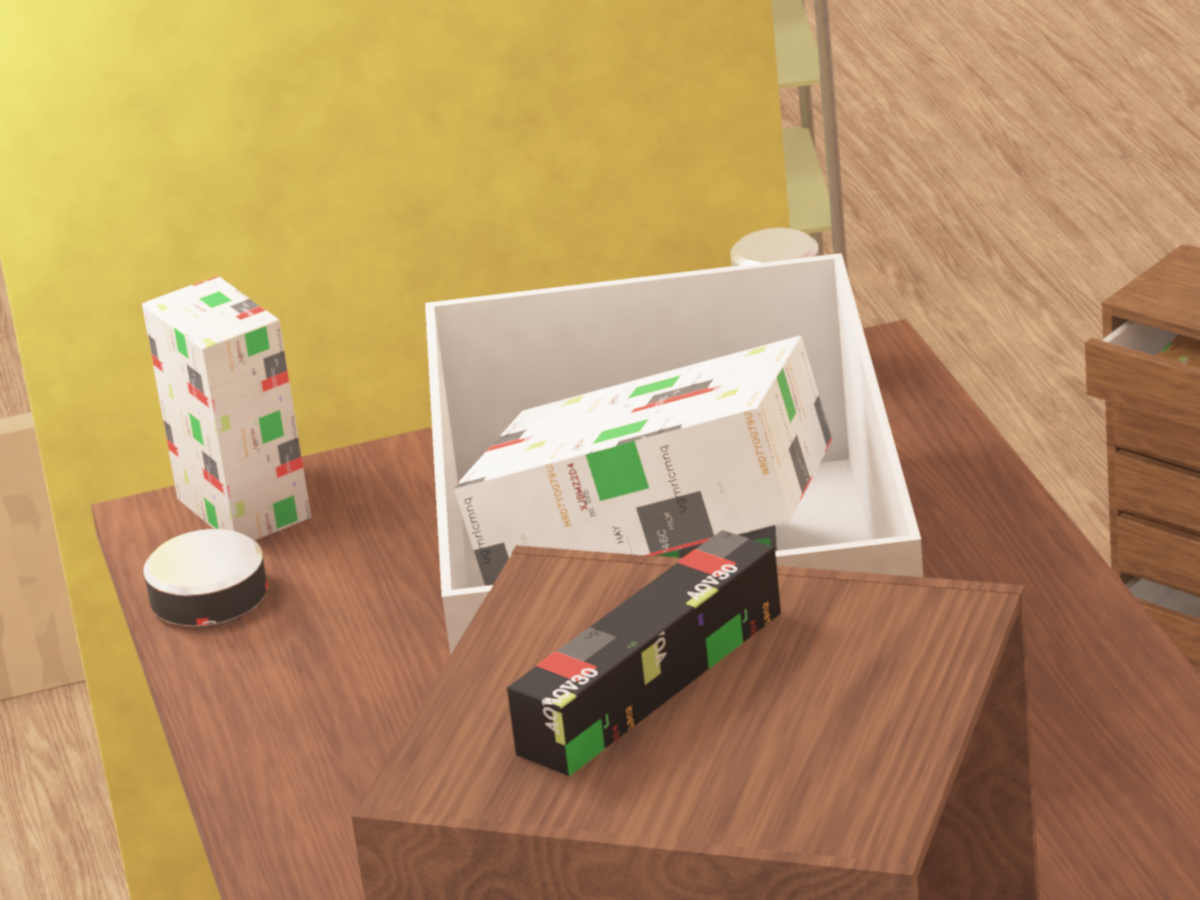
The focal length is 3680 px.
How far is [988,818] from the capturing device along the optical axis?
2152 mm

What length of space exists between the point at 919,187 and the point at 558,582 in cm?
312.6

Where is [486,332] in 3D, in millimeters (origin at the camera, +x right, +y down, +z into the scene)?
(-82, -84, 2648)

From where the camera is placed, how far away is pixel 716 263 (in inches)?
126.91

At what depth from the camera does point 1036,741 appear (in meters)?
2.388

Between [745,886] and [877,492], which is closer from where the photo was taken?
[745,886]

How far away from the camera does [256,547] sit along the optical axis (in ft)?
8.638

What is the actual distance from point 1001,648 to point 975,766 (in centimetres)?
13.2

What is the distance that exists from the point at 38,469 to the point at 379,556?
60.48 inches

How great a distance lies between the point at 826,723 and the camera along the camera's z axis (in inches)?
77.74

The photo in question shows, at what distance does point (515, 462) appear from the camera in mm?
2389

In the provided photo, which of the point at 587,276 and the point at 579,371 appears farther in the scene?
the point at 587,276

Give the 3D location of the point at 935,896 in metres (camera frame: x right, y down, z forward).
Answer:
(0.200, 0.266, 2.193)

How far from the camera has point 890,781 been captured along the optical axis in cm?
192.3

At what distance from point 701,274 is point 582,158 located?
526 millimetres

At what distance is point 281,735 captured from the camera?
2.482m

